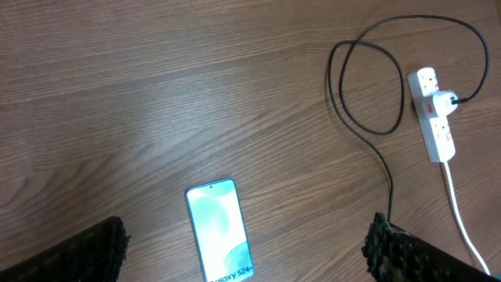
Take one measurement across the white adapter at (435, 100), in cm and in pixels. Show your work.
Actual size ~ 20.4 cm
Edges: (427, 68), (451, 158)
Apparent size = sqrt((451 - 427)**2 + (158 - 68)**2) = 93 px
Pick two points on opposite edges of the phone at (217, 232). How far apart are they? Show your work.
Actual size ~ 7.3 cm
Edges: (196, 238), (244, 227)
Apparent size = sqrt((244 - 196)**2 + (238 - 227)**2) = 49 px
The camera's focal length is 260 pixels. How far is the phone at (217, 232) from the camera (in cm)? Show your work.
Distance = focal length * actual size / apparent size = 260 * 7.3 / 49 = 38.7 cm
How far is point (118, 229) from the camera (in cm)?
9.1
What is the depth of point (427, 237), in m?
0.554
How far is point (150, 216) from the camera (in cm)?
35.3
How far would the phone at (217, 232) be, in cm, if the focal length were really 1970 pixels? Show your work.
Distance = focal length * actual size / apparent size = 1970 * 7.3 / 49 = 293.5 cm
